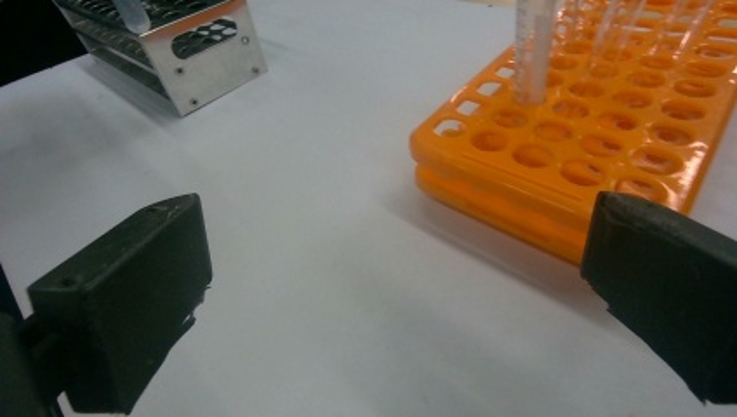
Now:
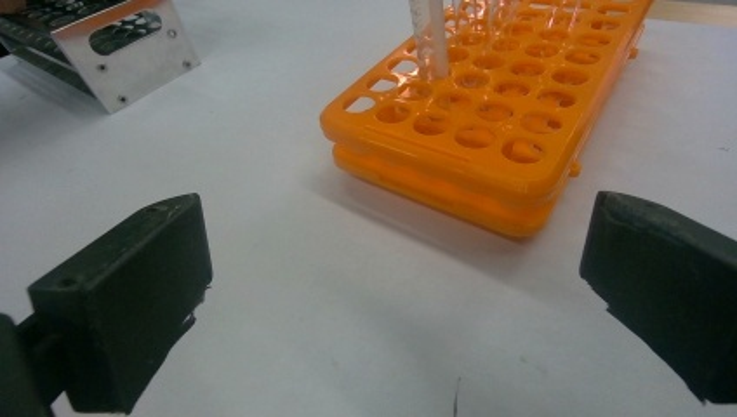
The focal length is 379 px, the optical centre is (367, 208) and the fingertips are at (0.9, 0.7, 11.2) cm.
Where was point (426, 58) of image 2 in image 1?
[519, 81]
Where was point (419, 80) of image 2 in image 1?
[512, 106]
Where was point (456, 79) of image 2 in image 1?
[553, 106]
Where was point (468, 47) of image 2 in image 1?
[562, 72]
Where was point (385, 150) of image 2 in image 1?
[475, 176]
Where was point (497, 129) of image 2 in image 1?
[607, 166]
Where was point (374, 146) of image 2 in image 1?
[463, 172]
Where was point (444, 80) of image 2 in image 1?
[540, 107]
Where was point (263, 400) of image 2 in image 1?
out of view
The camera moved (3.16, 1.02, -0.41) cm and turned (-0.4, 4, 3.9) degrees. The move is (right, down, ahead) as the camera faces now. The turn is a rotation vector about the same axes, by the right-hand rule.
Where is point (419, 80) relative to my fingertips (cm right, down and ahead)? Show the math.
In image 1: (512, 106)
Lens distortion: small
Corrected for the turn = (512, 106) rotated by (0.4, -4, -3.9) degrees = (476, 97)
Parallax in x = 476 - 419 = 57 px
Pixels from centre = 476 - 367 = 109 px
Depth = (focal length * move right - pixels from centre * move ahead) / parallax = (379 * 3.16 - 109 * (-0.41)) / 57 = (1197.64 - (-44.69)) / 57 = 1242.33 / 57 = 21.8 cm
Right of the camera = (x - centre x) * depth / focal length = (419 - 367) * 21.8 / 379 = 3.0 cm
Down from the camera = (y - centre y) * depth / focal length = (80 - 208) * 21.8 / 379 = -7.4 cm
Offset = (right, down, depth) - fingertips = (3.0, -7.4, 21.8) - (0.9, 0.7, 11.2) = (2.1, -8.1, 10.6) cm
Between the fingers? no
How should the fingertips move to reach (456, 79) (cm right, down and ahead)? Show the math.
In image 1: (553, 106)
Lens distortion: small
Corrected for the turn = (553, 106) rotated by (0.4, -4, -3.9) degrees = (514, 95)
Parallax in x = 514 - 456 = 58 px
Pixels from centre = 514 - 367 = 147 px
Depth = (focal length * move right - pixels from centre * move ahead) / parallax = (379 * 3.16 - 147 * (-0.41)) / 58 = (1197.64 - (-60.27)) / 58 = 1257.91 / 58 = 21.7 cm
Right of the camera = (x - centre x) * depth / focal length = (456 - 367) * 21.7 / 379 = 5.1 cm
Down from the camera = (y - centre y) * depth / focal length = (79 - 208) * 21.7 / 379 = -7.4 cm
Offset = (right, down, depth) - fingertips = (5.1, -7.4, 21.7) - (0.9, 0.7, 11.2) = (4.2, -8.1, 10.5) cm
Between the fingers? no
